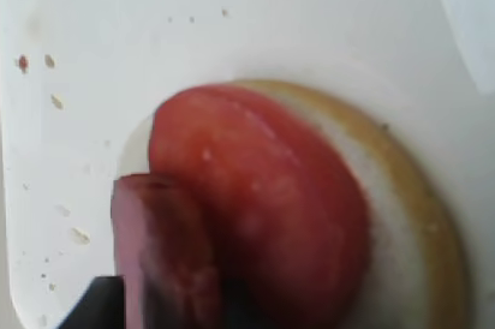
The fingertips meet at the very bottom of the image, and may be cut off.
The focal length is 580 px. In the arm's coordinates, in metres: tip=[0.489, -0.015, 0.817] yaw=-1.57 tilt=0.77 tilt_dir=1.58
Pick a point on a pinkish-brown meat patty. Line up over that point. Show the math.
Pinkish-brown meat patty: pixel (170, 300)
Spot straight below the gripper: (171, 323)
Offset right in the picture ~ 0.007 m
Offset up in the picture ~ 0.013 m
Picture right, in the arm's axes = (cos(yaw), sin(yaw)) = (cos(-1.57), sin(-1.57)) = (0.001, -1.000)
Picture up, in the arm's axes = (-sin(yaw), cos(yaw)) = (1.000, 0.001)
Move = offset right * picture right + offset up * picture up = 0.007 * (0.001, -1.000) + 0.013 * (1.000, 0.001) = (0.013, -0.007) m
Goal = tip + move = (0.489, -0.015) + (0.013, -0.007) = (0.502, -0.022) m
Length of the move = sqrt(0.013**2 + (-0.007)**2) = 0.015 m
Lined up already (within 0.02 m)? 0.015 < 0.02, so yes
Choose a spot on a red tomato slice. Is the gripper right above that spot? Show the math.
Red tomato slice: pixel (266, 192)
Spot straight below the gripper: (171, 323)
Offset right in the picture ~ 0.008 m
Offset up in the picture ~ 0.026 m
Picture right, in the arm's axes = (cos(yaw), sin(yaw)) = (cos(-1.57), sin(-1.57)) = (0.001, -1.000)
Picture up, in the arm's axes = (-sin(yaw), cos(yaw)) = (1.000, 0.001)
Move = offset right * picture right + offset up * picture up = 0.008 * (0.001, -1.000) + 0.026 * (1.000, 0.001) = (0.026, -0.008) m
Goal = tip + move = (0.489, -0.015) + (0.026, -0.008) = (0.515, -0.023) m
Length of the move = sqrt(0.026**2 + (-0.008)**2) = 0.027 m
Lined up (within 0.02 m)? 0.027 >= 0.02, so no
